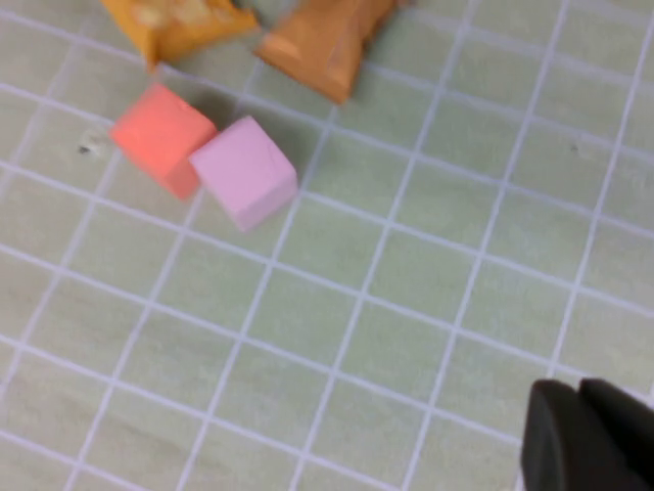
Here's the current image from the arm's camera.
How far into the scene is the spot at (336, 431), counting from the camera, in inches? 11.8
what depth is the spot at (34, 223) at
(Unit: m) 0.318
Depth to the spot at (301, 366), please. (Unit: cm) 30.5
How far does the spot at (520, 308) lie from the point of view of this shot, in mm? 311
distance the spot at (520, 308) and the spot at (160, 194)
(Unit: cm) 19.2
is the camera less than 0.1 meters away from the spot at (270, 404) No.
